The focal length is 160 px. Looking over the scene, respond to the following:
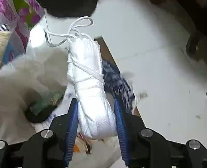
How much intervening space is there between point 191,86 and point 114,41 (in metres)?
0.528

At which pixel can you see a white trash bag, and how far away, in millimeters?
(18, 86), 271 millimeters

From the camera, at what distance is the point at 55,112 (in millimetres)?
352

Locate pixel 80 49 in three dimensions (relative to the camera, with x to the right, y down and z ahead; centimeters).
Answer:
(-2.0, -3.0, 13.6)

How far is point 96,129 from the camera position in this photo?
11.8 centimetres

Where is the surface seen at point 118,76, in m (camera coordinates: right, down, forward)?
(0.025, -0.013, 0.267)

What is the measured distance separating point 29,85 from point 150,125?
60.0 centimetres

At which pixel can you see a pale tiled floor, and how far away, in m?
(160, 60), 0.877 m

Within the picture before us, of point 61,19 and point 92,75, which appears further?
point 61,19

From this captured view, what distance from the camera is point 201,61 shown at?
905 millimetres

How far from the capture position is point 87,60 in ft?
0.439

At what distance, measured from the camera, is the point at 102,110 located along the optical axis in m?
0.120

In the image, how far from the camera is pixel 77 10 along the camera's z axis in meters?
0.950

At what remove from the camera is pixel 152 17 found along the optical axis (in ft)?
3.334

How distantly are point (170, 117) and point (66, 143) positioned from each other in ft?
2.529

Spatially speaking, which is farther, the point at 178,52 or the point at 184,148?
the point at 178,52

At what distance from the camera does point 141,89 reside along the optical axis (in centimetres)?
79.5

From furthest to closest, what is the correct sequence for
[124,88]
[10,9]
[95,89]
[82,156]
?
[10,9] → [82,156] → [124,88] → [95,89]

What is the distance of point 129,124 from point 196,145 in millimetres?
42
